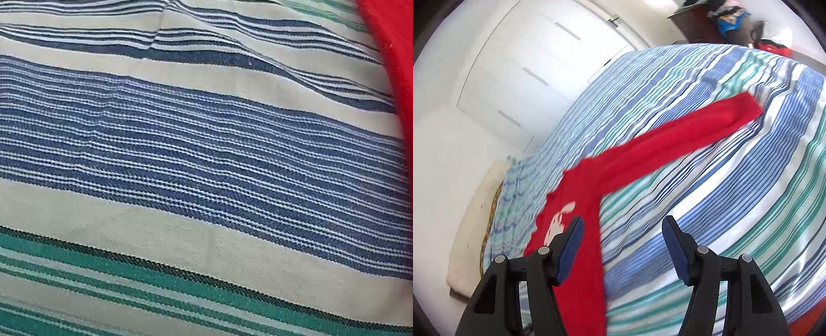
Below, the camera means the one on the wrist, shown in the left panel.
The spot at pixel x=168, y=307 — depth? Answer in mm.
approx. 92 millimetres
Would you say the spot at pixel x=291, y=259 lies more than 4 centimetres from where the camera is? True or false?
true
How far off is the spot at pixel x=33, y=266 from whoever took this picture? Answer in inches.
approx. 3.7 inches
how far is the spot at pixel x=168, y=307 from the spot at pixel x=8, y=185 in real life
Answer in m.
approx. 0.060 metres
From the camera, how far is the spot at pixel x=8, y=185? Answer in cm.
approx. 10.7 centimetres
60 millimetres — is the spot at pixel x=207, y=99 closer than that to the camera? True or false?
false
